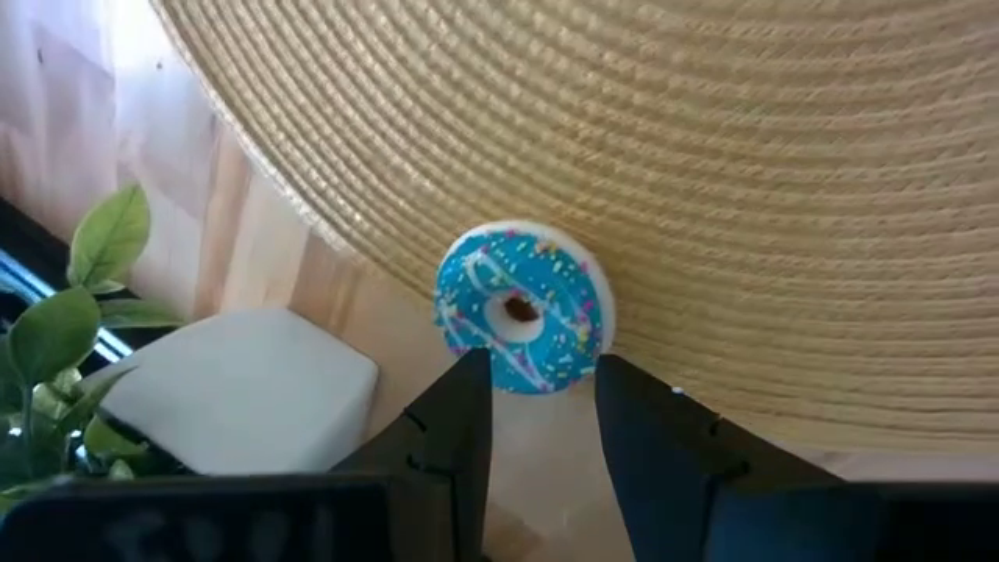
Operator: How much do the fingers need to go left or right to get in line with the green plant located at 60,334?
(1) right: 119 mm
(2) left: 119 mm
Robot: 2
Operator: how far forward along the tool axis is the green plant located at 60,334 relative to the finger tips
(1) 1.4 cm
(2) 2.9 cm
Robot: 1
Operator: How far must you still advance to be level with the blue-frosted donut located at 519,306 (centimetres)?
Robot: 2.4 cm
